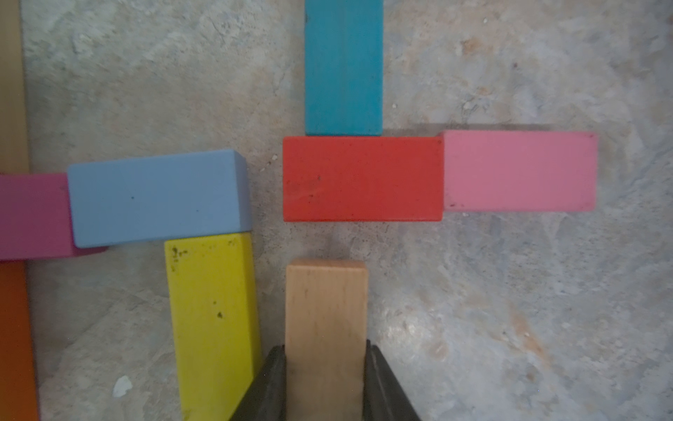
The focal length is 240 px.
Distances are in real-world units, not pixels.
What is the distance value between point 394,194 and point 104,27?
0.426 ft

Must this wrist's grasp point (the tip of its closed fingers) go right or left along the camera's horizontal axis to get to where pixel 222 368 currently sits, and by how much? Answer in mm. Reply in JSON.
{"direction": "left", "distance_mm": 38}

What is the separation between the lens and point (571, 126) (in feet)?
0.321

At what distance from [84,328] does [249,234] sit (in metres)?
0.074

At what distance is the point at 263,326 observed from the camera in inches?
3.79

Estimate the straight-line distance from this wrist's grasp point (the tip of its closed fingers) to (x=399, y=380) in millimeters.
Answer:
33

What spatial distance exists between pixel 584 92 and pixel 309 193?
12.1 centimetres

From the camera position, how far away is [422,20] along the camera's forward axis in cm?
9.4

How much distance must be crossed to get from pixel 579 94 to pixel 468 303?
0.306 feet

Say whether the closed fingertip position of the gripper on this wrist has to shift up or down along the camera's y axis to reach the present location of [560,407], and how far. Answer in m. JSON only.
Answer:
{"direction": "down", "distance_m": 0.025}

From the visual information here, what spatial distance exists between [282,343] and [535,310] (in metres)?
0.107

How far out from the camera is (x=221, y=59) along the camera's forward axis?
3.64 inches

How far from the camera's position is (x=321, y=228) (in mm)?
95

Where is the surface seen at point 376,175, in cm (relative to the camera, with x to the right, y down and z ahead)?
(1.7, -1.5, 8.3)

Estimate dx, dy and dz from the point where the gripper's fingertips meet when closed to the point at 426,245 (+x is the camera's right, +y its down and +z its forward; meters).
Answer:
(0.041, -0.041, 0.002)

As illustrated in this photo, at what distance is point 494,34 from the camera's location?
96mm

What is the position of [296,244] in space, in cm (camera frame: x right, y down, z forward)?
(-1.3, 0.9, 9.5)

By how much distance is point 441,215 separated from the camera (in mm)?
84

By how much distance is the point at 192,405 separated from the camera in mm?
85

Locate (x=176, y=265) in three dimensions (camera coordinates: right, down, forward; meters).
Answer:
(-0.053, 0.015, 0.083)

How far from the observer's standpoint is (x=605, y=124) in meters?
0.098

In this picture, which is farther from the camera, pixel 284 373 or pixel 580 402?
pixel 580 402
